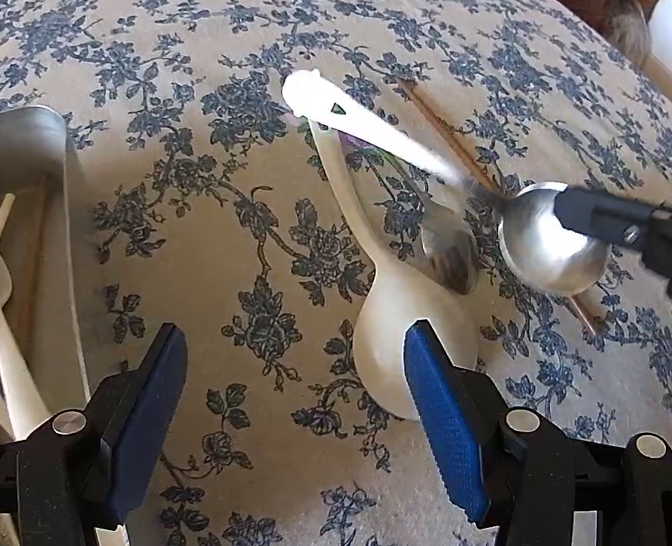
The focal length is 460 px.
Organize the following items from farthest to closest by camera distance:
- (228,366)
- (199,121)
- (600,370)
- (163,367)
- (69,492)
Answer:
(199,121), (600,370), (228,366), (163,367), (69,492)

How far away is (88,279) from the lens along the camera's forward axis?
0.165m

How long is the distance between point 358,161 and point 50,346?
0.605ft

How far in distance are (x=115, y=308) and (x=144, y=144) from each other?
10.2 cm

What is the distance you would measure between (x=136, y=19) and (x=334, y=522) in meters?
0.369

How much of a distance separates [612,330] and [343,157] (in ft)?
0.583

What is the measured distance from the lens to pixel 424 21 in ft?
1.161

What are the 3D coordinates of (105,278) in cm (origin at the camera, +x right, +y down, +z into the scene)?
(-10.4, 0.5, 19.3)

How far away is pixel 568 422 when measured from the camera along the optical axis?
188 mm

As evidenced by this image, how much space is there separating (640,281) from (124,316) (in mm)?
281

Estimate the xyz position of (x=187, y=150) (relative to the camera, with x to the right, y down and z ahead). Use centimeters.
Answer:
(-8.1, -6.6, 23.8)

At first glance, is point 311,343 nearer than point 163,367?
No

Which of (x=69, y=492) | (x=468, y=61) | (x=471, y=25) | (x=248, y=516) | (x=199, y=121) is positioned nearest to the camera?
(x=69, y=492)

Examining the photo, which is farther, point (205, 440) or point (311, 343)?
point (311, 343)

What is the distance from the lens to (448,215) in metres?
0.241

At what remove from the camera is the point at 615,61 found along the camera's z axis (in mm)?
390

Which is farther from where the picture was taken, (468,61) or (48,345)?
(468,61)

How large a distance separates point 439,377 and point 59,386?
15.2 centimetres

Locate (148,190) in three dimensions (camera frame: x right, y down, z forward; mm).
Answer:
(-96, -41, 222)

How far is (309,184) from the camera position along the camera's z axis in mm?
238

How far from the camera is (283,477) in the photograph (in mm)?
163

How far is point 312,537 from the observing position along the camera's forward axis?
0.153m

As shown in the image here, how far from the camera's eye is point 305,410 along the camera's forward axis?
17.9 cm
